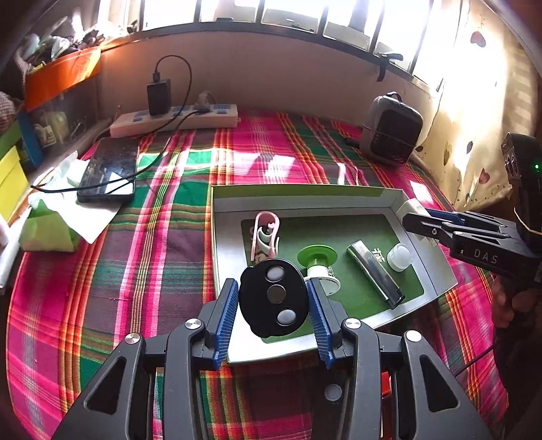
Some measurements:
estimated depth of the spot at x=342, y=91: 41.5 cm
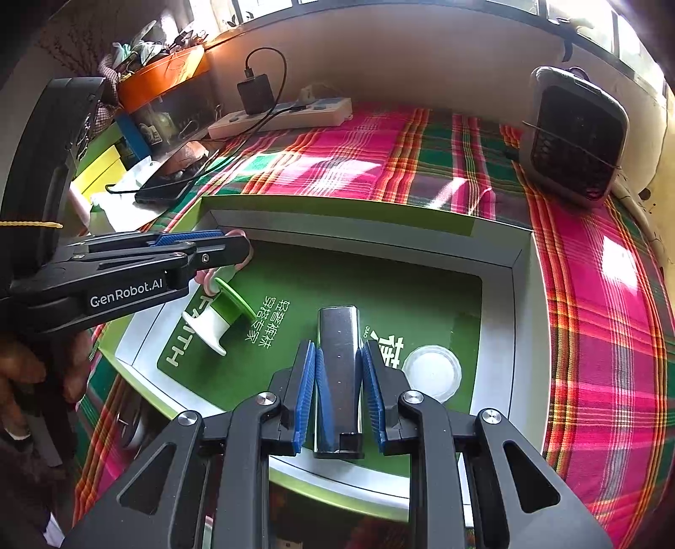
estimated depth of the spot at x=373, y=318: 14.1 cm
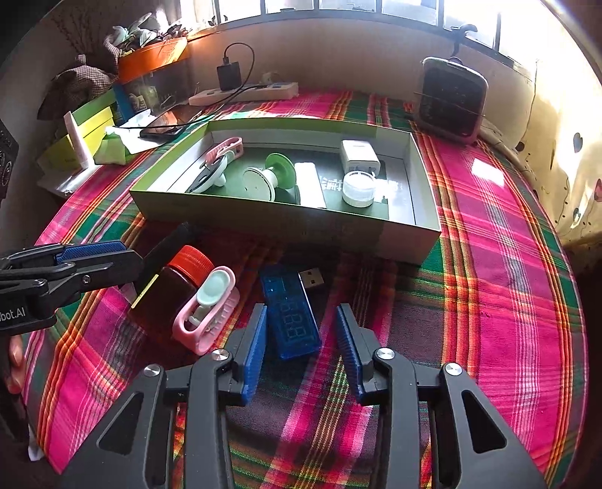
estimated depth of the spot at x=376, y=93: 42.3 cm
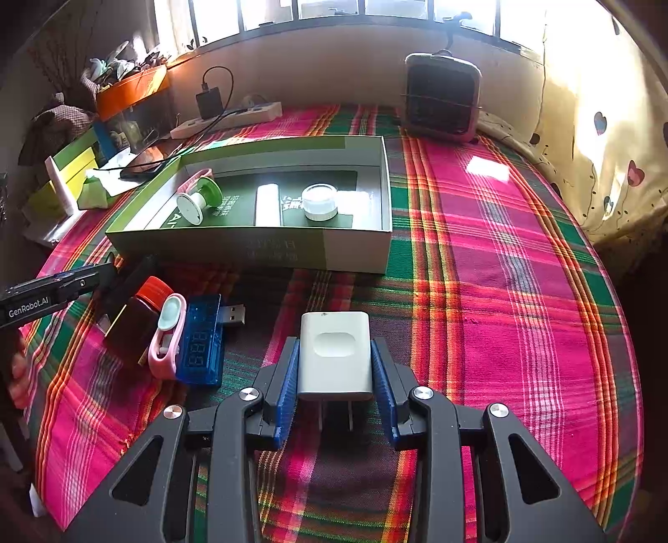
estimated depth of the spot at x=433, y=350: 12.7 cm
